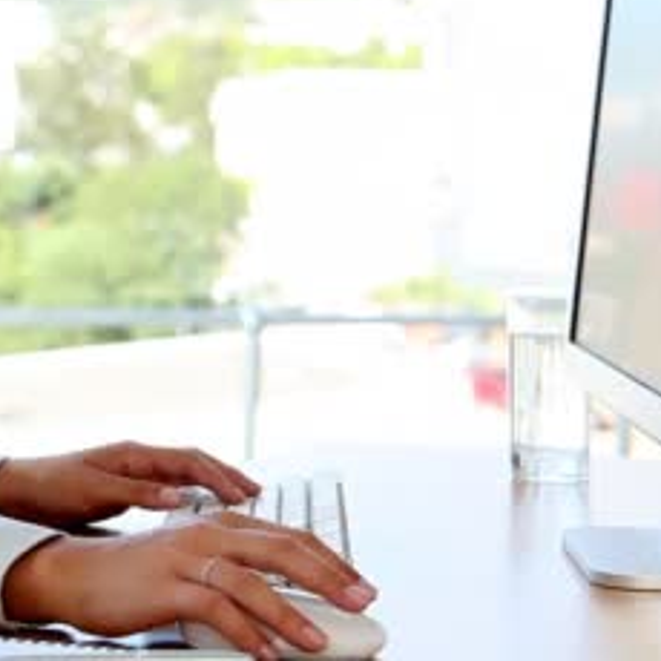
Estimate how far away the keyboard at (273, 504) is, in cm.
121.6
